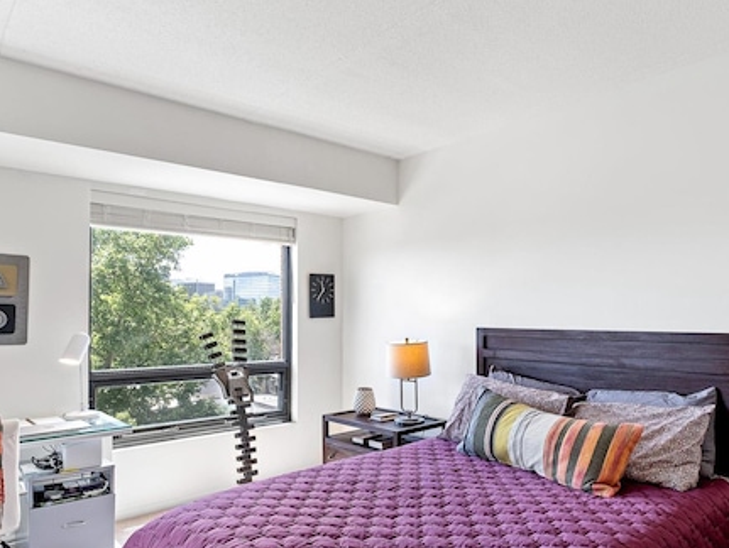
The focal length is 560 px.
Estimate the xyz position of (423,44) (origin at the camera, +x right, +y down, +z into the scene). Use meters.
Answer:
(0.27, -1.00, 2.54)

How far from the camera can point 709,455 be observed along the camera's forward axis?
2.27 metres

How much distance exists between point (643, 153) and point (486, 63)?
95cm

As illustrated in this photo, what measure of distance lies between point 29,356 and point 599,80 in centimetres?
348

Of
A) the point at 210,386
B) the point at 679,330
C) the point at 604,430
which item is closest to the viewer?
the point at 604,430

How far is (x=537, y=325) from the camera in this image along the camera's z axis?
10.7ft

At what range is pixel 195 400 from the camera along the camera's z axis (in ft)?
13.4

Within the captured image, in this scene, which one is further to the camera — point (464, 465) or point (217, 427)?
point (217, 427)

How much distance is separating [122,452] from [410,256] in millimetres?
2345

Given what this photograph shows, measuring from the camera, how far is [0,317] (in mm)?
3263

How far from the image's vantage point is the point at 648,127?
2.83 meters

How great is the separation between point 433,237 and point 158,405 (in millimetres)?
2253

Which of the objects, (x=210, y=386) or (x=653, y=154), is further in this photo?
(x=210, y=386)

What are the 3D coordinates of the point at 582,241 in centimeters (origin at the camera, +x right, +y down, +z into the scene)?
(123, -18, 307)

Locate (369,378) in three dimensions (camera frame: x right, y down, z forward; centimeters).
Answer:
(5, 85, 445)

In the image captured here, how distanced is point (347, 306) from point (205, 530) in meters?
2.94

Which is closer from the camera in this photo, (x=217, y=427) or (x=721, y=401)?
(x=721, y=401)

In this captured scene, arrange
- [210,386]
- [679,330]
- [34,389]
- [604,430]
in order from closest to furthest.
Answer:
[604,430], [679,330], [34,389], [210,386]

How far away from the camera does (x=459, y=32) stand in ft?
7.96

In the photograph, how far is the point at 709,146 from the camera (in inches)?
102

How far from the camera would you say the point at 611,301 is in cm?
291

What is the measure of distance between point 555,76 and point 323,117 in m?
1.37

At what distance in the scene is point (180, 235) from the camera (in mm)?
4091
